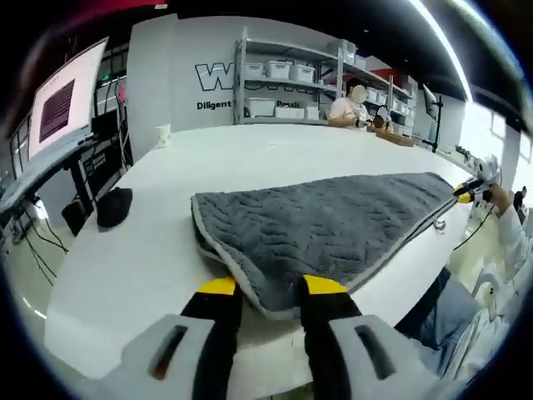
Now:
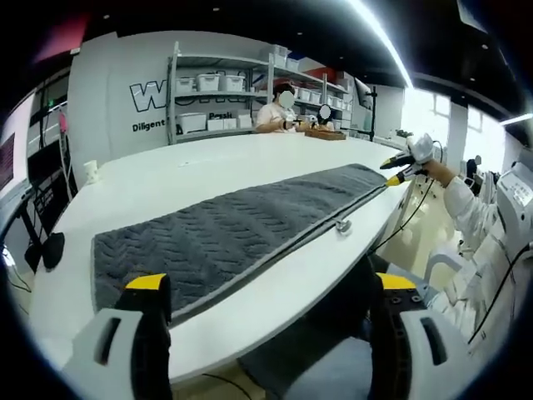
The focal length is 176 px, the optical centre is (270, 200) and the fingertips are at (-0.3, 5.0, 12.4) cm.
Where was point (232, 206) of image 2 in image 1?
[354, 189]
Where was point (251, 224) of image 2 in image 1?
[379, 209]
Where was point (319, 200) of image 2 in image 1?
[419, 198]
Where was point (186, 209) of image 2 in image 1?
[309, 184]
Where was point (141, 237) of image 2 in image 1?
[263, 204]
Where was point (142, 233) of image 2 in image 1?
[264, 201]
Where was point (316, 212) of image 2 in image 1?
[421, 208]
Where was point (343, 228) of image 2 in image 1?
[441, 227]
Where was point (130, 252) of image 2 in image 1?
[255, 220]
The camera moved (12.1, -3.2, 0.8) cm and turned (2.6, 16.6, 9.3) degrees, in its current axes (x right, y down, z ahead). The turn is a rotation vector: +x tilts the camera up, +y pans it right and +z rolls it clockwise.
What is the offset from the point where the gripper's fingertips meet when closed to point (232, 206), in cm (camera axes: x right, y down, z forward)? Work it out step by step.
Match in image 1: (354, 189)
Lens distortion: too large to triangulate
Depth by eye ~ 30.0 cm
Right of the camera = (x - centre x) * depth / focal length = (232 - 270) * 30.0 / 176 = -6.5 cm
Down from the camera = (y - centre y) * depth / focal length = (206 - 200) * 30.0 / 176 = 1.0 cm
From the fingertips = (right, down, depth) - fingertips = (-6.5, 1.0, 30.0) - (-0.3, 5.0, 12.4) = (-6.2, -4.0, 17.6) cm
Between the fingers? no
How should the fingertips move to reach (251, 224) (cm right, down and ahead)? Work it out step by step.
Match in image 1: (379, 209)
Lens distortion: too large to triangulate
Depth by eye ~ 26.0 cm
Right of the camera = (x - centre x) * depth / focal length = (251 - 270) * 26.0 / 176 = -2.8 cm
Down from the camera = (y - centre y) * depth / focal length = (224 - 200) * 26.0 / 176 = 3.5 cm
From the fingertips = (right, down, depth) - fingertips = (-2.8, 3.5, 26.0) - (-0.3, 5.0, 12.4) = (-2.5, -1.5, 13.6) cm
Between the fingers? no
